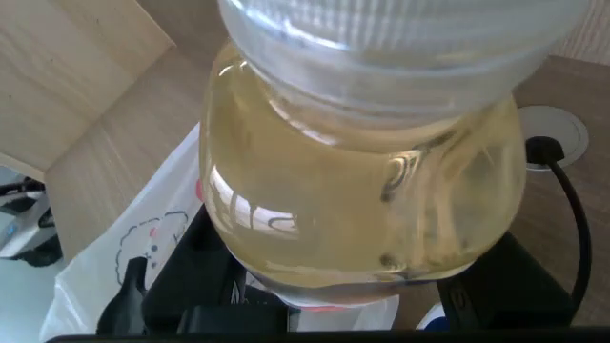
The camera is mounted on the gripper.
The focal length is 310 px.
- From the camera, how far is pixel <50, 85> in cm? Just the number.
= 48.7
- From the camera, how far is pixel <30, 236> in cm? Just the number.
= 140.1
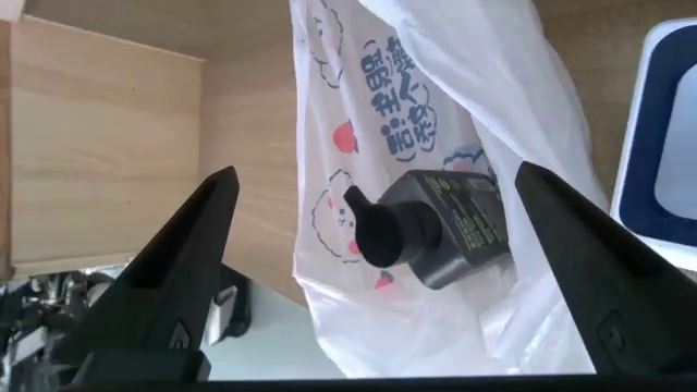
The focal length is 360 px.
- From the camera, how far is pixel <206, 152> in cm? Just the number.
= 58.7
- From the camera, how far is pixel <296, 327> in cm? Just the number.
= 154.4
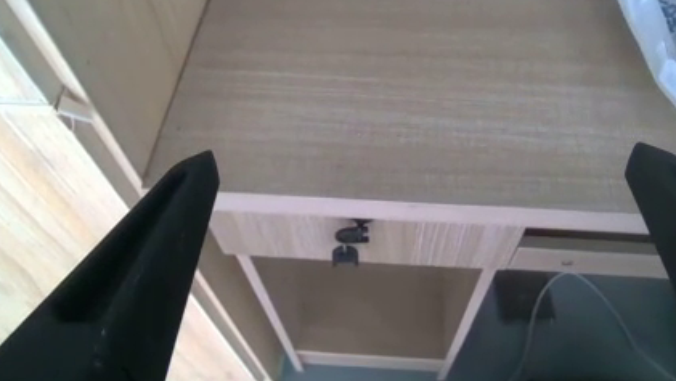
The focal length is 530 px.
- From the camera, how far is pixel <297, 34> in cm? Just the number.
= 50.2
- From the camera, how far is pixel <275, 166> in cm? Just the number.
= 42.1
